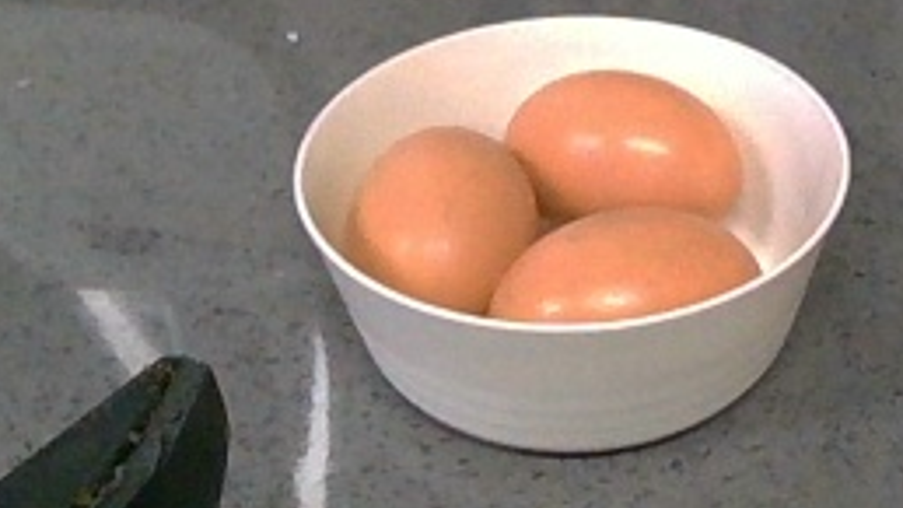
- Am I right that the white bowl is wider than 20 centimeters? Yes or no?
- No.
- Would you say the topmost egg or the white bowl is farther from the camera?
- The topmost egg.
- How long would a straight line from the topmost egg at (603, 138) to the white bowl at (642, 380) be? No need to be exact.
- 7 centimeters.
